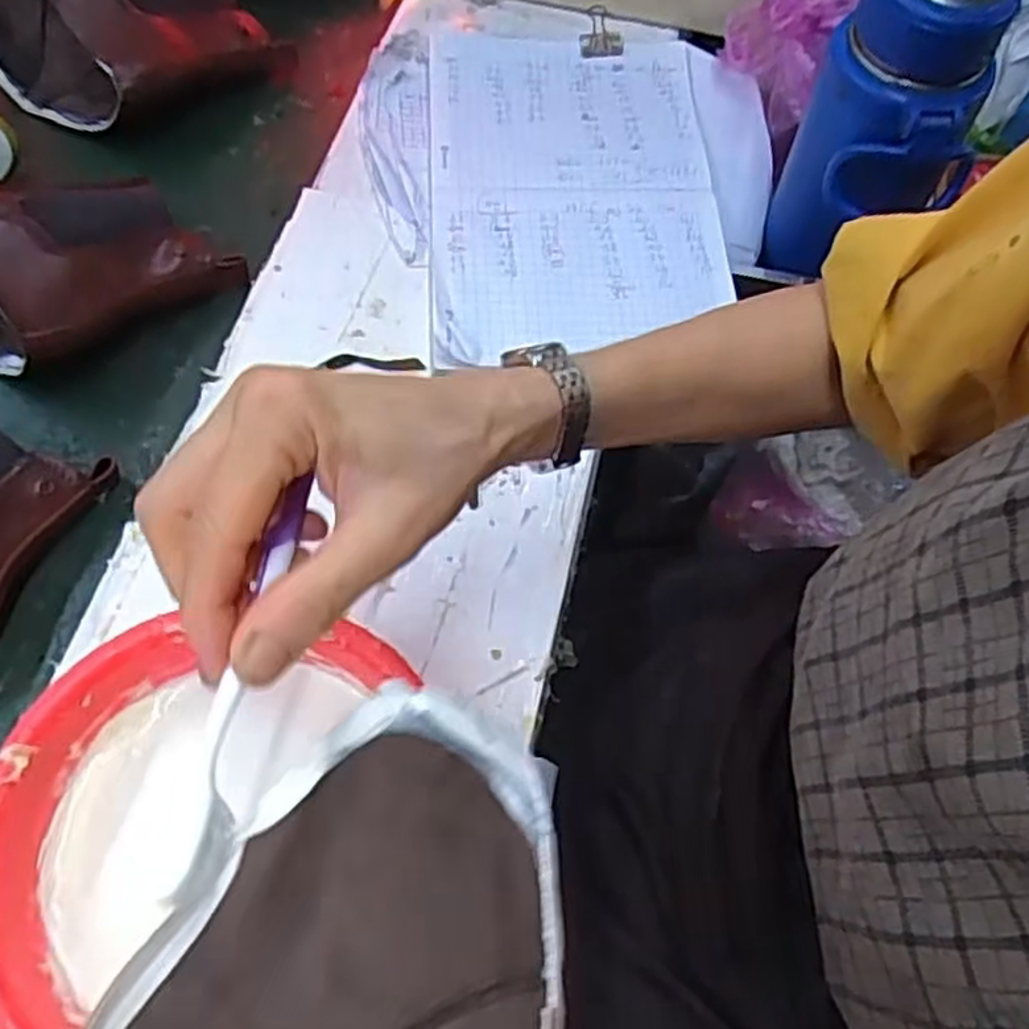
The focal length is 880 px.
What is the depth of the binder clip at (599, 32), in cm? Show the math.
Edges: (599, 5), (599, 58)
Real size ~ 4.2 cm
Apparent size = 58 - 5 = 53 px
Depth = focal length * real size / apparent size = 880 * 4.2 / 53 = 69.7 cm
